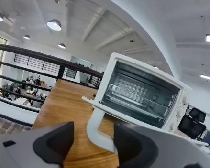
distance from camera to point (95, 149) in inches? 5.1 inches
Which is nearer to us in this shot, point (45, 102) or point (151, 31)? point (45, 102)
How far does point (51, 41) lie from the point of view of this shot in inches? 165.2 inches
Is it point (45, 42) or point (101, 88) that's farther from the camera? point (45, 42)
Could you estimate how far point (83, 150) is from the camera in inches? 4.5 inches
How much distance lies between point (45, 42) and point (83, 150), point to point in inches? 266.3 inches
